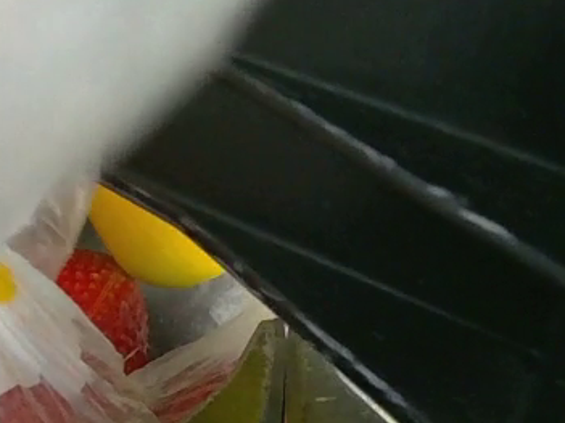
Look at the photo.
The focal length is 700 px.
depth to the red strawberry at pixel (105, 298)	15 centimetres.
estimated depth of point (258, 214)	8 centimetres.
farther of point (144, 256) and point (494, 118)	Point (144, 256).
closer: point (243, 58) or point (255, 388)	Point (243, 58).
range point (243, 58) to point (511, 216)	3 centimetres.
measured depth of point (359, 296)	8 centimetres.
